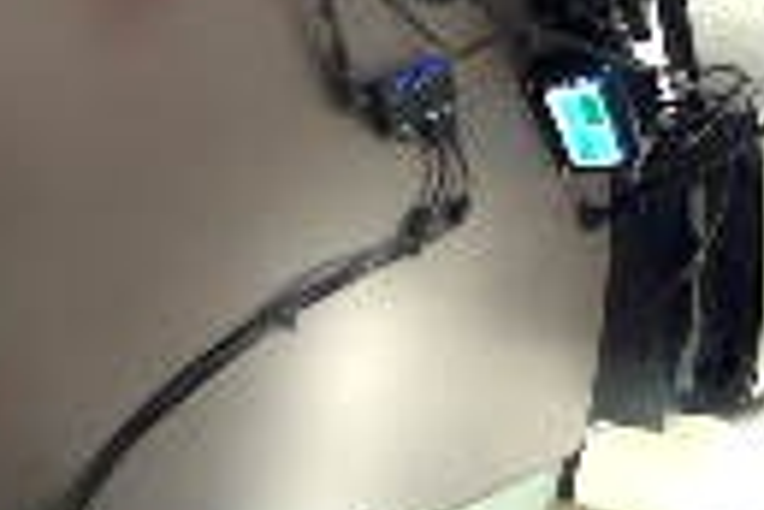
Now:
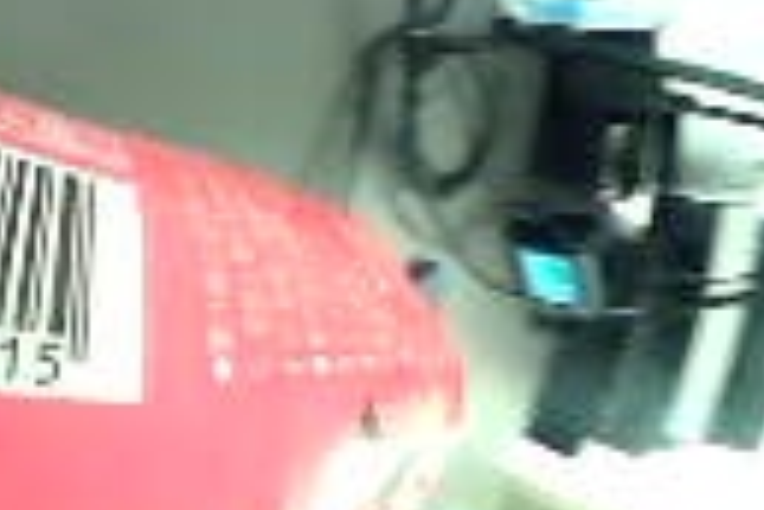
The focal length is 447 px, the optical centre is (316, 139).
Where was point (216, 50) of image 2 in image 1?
out of view
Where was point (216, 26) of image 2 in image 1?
out of view
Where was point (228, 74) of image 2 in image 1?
out of view
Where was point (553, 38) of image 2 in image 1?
out of view
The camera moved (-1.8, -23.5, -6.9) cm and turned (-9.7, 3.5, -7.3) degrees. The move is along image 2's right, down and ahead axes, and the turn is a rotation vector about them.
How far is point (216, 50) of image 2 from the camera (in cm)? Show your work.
Same point in image 1: out of view, so can't triangulate
Depth ≈ 28.9 cm
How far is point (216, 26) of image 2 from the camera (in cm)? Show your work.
Same point in image 1: out of view, so can't triangulate
Depth ≈ 28.6 cm
